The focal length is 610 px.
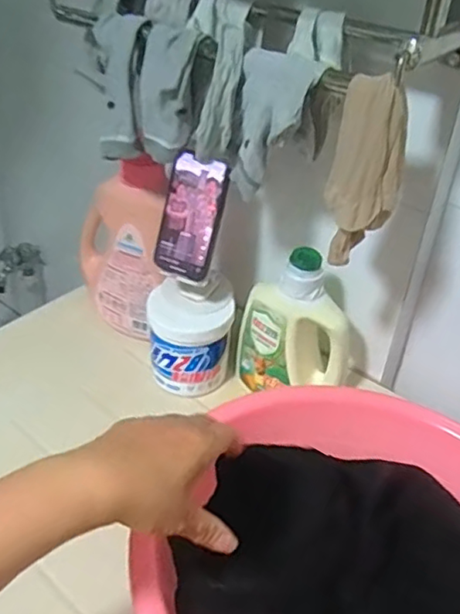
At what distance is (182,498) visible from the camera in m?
0.39

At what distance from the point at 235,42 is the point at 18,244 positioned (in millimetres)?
884

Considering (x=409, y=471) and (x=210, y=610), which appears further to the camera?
(x=409, y=471)

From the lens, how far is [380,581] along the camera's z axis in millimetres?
544

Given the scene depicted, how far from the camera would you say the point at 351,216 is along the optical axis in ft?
1.78

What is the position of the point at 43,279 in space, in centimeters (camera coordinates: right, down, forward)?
(-42.3, -6.3, 137.4)

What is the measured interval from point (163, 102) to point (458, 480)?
1.595ft

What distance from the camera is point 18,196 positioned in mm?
1295

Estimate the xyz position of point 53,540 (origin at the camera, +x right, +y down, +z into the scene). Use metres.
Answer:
(-0.098, 0.130, 0.338)

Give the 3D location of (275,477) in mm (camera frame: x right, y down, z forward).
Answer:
(42, 156, 559)

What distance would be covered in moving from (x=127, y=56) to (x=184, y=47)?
86 millimetres

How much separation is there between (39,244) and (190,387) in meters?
0.68

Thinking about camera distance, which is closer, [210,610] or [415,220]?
[210,610]

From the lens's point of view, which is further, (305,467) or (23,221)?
(23,221)

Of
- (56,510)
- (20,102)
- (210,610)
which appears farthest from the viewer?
(20,102)

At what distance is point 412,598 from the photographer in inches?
20.78

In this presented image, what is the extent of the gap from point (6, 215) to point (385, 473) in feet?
3.28

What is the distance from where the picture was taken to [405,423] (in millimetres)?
640

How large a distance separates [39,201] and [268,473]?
0.95m

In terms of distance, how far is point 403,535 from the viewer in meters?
0.59

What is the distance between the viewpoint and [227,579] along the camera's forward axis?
0.50 meters

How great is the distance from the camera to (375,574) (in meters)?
0.55

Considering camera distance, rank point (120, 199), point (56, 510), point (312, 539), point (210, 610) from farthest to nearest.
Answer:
point (120, 199), point (312, 539), point (210, 610), point (56, 510)
